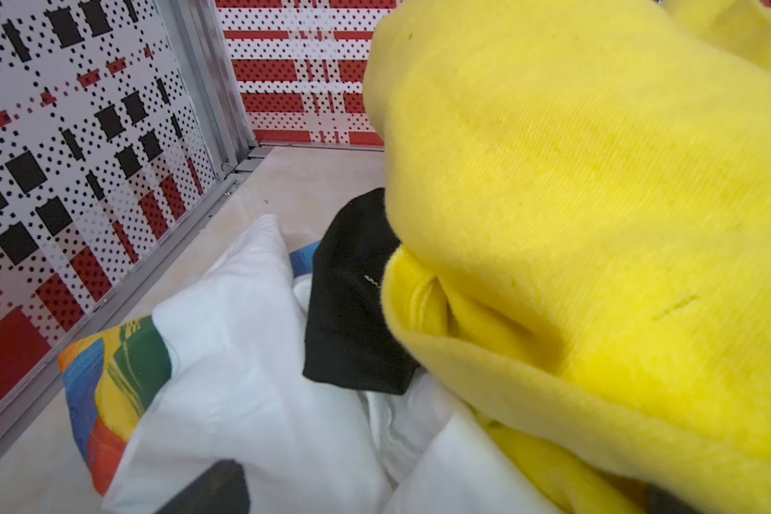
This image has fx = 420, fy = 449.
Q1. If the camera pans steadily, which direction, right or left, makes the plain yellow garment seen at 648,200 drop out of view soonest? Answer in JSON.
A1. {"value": "left"}

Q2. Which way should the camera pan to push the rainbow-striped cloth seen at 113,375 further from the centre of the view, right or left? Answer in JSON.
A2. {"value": "right"}

